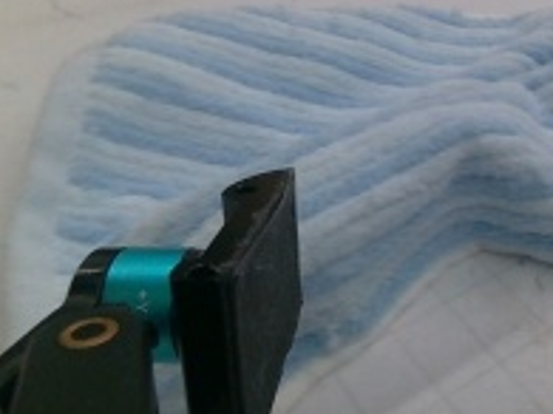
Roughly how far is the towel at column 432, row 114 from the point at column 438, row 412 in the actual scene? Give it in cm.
Roughly 8 cm

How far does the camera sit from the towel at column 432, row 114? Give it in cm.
Roughly 17 cm

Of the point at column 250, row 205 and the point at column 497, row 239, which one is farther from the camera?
The point at column 497, row 239

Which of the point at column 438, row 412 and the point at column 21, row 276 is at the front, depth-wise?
The point at column 438, row 412

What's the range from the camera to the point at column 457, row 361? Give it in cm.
Roughly 16 cm

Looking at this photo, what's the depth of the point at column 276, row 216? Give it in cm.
Roughly 9 cm

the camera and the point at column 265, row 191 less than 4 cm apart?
No

